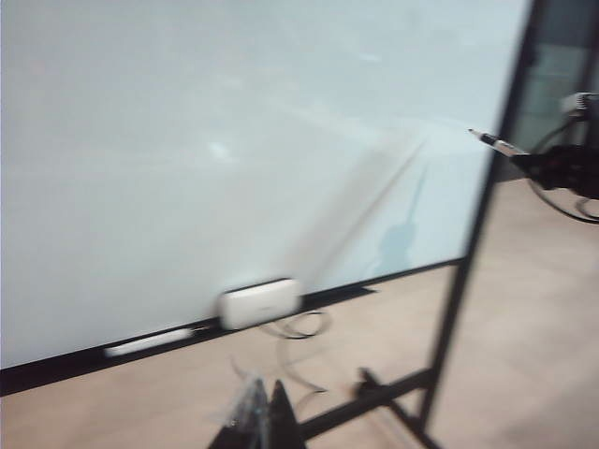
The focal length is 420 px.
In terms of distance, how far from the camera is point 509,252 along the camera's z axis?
257.2 centimetres

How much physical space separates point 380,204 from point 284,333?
1.064 m

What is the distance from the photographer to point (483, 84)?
2.537 feet

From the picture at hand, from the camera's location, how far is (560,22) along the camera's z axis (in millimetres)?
3282

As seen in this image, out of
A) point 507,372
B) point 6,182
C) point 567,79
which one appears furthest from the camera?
point 567,79

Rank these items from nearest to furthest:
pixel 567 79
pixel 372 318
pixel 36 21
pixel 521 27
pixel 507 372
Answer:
pixel 36 21, pixel 521 27, pixel 507 372, pixel 372 318, pixel 567 79

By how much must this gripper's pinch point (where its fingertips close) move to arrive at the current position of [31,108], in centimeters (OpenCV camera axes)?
(-27.1, -15.6, 33.7)

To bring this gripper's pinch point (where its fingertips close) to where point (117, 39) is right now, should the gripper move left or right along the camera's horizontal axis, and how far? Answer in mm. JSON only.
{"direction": "left", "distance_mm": 190}

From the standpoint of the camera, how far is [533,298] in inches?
83.34

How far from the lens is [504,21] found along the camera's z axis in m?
0.740

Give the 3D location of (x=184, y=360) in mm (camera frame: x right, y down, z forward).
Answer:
(-434, 477, 1505)

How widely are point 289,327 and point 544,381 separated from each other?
97.4 centimetres

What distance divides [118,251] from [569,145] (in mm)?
590

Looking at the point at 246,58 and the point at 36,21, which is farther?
the point at 246,58

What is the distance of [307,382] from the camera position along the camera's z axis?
4.816ft

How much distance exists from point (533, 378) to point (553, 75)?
2.943 meters

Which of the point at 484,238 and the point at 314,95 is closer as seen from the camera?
the point at 314,95

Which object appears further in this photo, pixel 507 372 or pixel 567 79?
pixel 567 79

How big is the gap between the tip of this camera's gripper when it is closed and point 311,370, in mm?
1501

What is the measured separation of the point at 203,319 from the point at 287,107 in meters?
0.342

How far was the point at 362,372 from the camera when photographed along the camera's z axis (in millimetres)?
1405

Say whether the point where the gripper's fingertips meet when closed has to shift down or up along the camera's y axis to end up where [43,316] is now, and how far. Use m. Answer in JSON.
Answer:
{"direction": "down", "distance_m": 0.074}

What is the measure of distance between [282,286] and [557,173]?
0.419m

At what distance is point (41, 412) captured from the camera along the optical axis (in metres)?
1.264

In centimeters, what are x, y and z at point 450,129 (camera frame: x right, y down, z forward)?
(26.0, -17.5, 77.5)

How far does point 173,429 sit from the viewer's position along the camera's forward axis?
1.256 metres

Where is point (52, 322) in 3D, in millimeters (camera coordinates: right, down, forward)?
(-320, 121, 536)
